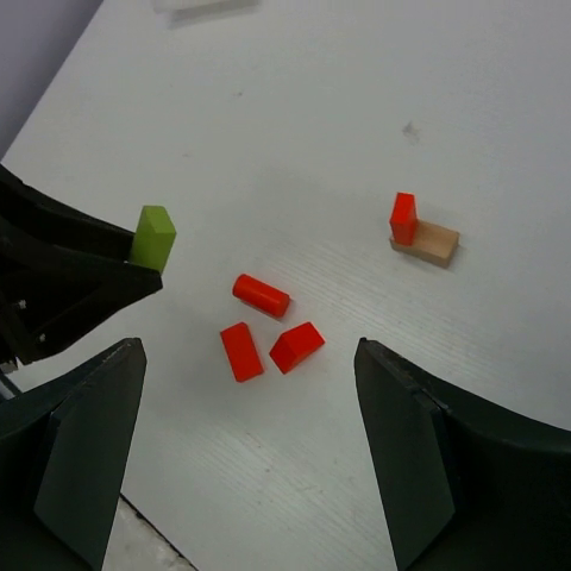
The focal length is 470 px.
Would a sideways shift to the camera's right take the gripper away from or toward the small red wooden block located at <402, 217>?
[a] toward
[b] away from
[a]
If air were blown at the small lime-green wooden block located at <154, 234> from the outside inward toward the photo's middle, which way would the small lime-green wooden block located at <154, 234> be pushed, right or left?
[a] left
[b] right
[b]
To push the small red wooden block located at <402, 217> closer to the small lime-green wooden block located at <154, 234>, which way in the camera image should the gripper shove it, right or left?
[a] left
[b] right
[a]
